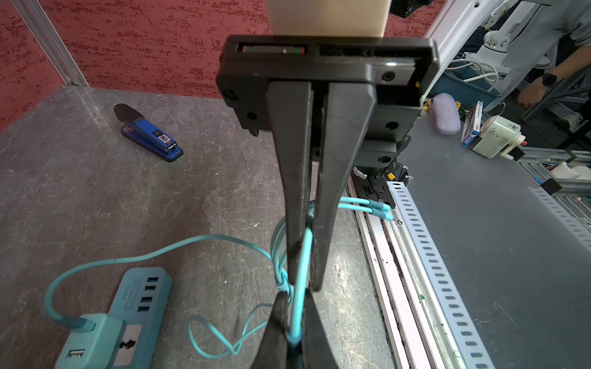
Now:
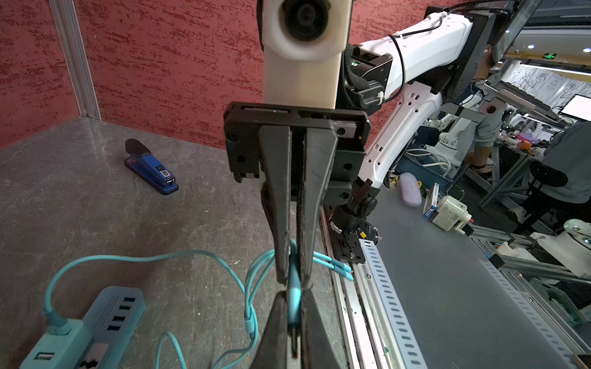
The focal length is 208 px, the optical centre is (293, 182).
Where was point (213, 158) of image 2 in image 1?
[214, 111]
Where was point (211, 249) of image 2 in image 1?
[227, 215]
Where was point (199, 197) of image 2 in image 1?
[206, 159]
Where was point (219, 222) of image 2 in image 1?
[232, 183]
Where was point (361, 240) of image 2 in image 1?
[389, 182]
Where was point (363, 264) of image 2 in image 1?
[393, 209]
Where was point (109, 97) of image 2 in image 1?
[86, 57]
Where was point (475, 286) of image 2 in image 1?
[522, 218]
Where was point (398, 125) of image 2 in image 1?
[445, 28]
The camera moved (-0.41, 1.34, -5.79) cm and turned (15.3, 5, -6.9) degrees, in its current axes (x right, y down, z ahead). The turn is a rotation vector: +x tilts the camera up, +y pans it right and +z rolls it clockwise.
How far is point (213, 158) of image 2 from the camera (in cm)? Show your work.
In image 1: (214, 111)
Lens distortion: small
Without the rotation = (214, 111) rotated by (-15.3, -5, 6.9) degrees = (204, 158)
Shift in x = 204 − 213 = -9 px, too small to triangulate
Depth by eye ≈ 62.9 cm
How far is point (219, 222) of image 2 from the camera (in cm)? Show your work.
In image 1: (232, 183)
Lens distortion: small
Without the rotation = (232, 183) rotated by (-15.3, -5, 6.9) degrees = (206, 232)
Shift in x = 206 − 219 = -13 px
Pixels from centre = 206 − 293 = -87 px
Depth = (focal length × move right − pixels from centre × move ahead) ÷ shift = (208 × (-0.41) − (-87) × (-5.79)) ÷ (-13) = (-85.28 − 503.73) ÷ (-13) = -589.01 ÷ (-13) = 45.3 cm
